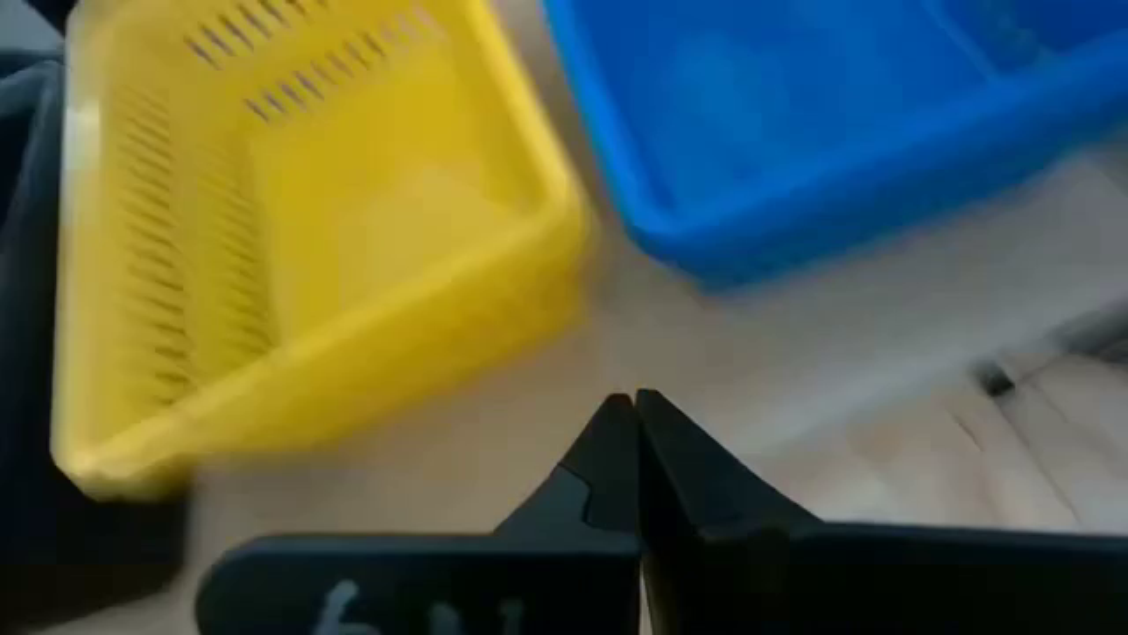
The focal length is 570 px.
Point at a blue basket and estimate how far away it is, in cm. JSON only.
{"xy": [804, 122], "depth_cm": 16.2}
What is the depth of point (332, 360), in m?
0.12
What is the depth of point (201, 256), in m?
0.17
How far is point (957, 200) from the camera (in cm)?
13.0
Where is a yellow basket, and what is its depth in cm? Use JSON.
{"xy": [326, 228], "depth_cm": 19.3}
